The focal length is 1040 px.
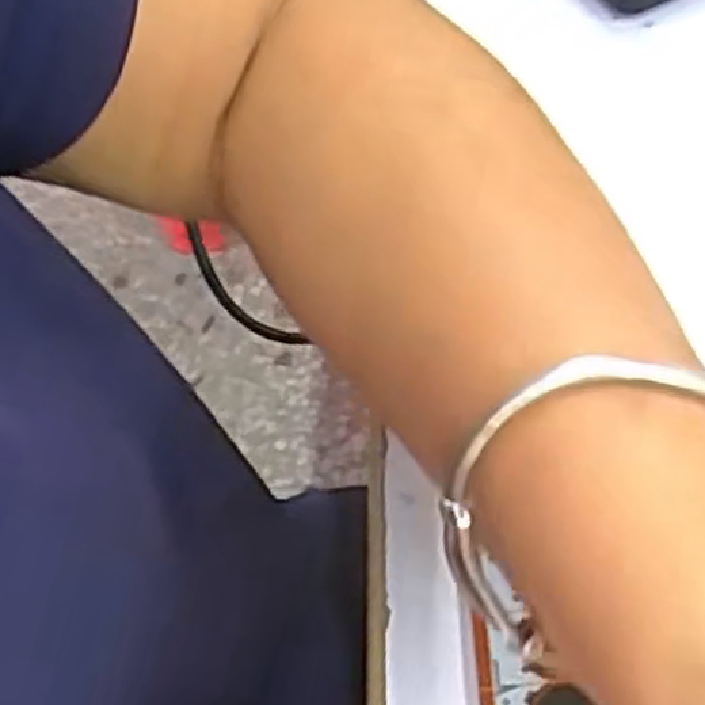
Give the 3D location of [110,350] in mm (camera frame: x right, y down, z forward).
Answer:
(-51, 0, 236)

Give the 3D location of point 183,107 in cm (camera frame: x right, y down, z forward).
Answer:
(-3.5, -5.3, 23.4)

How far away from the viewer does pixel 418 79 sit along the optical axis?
21.6 centimetres

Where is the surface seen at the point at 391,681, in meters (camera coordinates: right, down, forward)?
(0.010, 0.081, 0.255)

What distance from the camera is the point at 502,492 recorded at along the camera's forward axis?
167mm

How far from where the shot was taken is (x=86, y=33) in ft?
0.693

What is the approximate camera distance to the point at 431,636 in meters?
0.257

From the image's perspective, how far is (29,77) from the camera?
8.32 inches

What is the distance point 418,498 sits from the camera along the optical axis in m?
0.275

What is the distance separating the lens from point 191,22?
0.747 feet

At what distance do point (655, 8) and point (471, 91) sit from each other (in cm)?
18.7

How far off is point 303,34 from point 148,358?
8.1 cm

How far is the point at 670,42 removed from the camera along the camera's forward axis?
1.198 ft

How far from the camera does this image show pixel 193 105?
0.770ft
